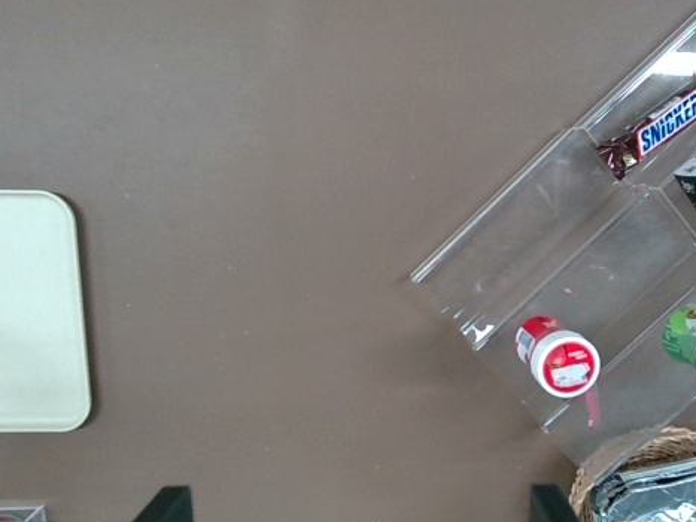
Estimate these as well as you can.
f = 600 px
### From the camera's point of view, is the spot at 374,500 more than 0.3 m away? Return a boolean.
True

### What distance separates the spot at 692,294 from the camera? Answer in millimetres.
The camera is 568 mm from the spot at 692,294.

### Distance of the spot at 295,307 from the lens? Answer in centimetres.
Somewhere near 63.3 cm.

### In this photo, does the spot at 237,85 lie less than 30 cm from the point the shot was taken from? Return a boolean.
False

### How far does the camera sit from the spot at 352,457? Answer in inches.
Approximately 25.5 in.

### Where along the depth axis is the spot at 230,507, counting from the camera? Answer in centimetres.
66.9 cm.

